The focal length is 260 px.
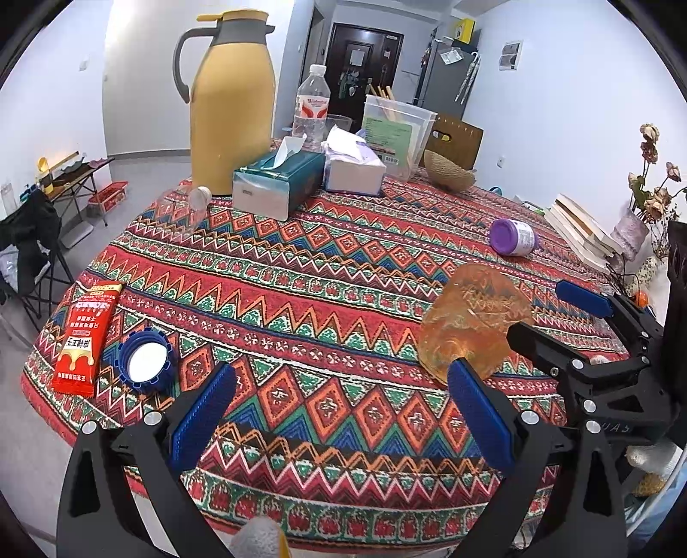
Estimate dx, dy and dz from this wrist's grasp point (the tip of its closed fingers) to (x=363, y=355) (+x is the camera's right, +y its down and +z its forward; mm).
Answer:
(19, 22, 87)

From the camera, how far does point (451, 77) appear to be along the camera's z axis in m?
2.036

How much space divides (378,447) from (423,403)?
0.053 m

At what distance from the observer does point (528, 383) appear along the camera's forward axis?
21.7cm

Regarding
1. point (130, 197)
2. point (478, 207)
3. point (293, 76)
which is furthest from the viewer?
point (293, 76)

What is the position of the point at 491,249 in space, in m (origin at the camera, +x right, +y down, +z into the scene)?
(0.264, -0.068, 0.405)

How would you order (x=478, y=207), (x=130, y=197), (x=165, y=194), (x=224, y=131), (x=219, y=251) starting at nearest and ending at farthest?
(x=219, y=251) → (x=224, y=131) → (x=165, y=194) → (x=478, y=207) → (x=130, y=197)

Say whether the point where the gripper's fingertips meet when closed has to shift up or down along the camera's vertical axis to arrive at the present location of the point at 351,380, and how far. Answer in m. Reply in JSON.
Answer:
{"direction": "down", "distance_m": 0.038}

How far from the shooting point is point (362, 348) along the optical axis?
8.80 inches

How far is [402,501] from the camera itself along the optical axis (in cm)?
13.4

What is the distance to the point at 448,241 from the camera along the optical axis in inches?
15.23

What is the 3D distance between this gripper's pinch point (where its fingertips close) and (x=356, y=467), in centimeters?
9.0

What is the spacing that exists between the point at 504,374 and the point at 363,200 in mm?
343

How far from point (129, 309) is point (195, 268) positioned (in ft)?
0.288

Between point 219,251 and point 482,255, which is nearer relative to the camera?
point 219,251

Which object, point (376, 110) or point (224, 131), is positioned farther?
point (376, 110)

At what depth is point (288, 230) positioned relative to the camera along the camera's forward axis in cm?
32.8

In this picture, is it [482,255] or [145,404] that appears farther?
[482,255]

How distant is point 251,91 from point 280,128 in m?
2.801

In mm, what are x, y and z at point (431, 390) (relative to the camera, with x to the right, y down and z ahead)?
(77, 87, 203)

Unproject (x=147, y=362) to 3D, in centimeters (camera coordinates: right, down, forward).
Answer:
(-15.3, 5.8, 16.2)

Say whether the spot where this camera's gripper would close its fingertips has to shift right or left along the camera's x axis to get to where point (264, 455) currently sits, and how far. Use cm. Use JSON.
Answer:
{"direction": "left", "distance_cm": 5.0}

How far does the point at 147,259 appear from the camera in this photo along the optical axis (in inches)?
9.84

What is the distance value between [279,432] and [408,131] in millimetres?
548

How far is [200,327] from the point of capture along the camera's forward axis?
8.15 inches

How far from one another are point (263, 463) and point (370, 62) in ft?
16.500

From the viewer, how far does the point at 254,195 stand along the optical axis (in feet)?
1.070
